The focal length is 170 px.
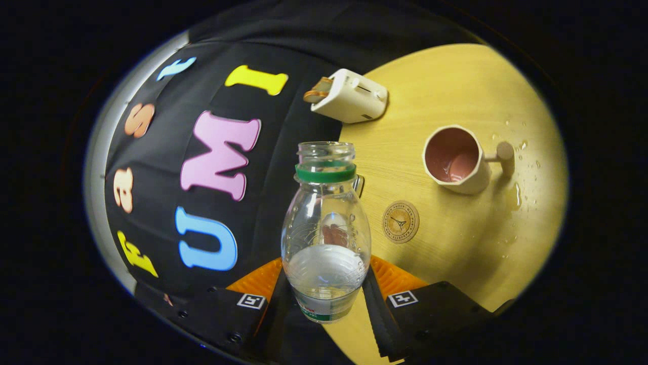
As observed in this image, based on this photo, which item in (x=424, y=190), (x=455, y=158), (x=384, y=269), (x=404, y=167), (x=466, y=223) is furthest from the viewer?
(x=404, y=167)

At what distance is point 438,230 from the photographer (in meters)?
0.226

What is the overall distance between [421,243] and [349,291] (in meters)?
0.218

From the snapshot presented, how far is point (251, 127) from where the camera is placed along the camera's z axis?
572 mm

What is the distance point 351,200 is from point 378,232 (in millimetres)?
303

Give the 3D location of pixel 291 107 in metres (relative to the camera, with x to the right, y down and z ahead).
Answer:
(-0.161, -0.409, 0.630)

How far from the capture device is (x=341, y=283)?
9.1 centimetres

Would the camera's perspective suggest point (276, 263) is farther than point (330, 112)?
No

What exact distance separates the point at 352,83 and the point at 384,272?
17.15 inches

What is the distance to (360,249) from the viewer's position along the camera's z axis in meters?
0.094

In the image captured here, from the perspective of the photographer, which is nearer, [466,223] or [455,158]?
[466,223]

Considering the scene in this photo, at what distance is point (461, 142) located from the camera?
0.164 metres

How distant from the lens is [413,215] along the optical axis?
0.912 ft

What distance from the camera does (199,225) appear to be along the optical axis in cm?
50.7

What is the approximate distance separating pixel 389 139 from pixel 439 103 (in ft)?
0.564

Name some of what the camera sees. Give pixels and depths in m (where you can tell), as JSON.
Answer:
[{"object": "round wooden coaster", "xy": [400, 221], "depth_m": 0.305}, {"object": "clear plastic bottle", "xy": [326, 231]}, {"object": "pale wooden table", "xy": [455, 86]}, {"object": "white toaster", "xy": [349, 97], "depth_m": 0.346}, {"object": "cream cup", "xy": [454, 159], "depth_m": 0.209}]

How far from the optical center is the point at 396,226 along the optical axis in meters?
0.311

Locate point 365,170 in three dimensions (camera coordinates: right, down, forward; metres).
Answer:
(0.104, -0.062, 0.455)
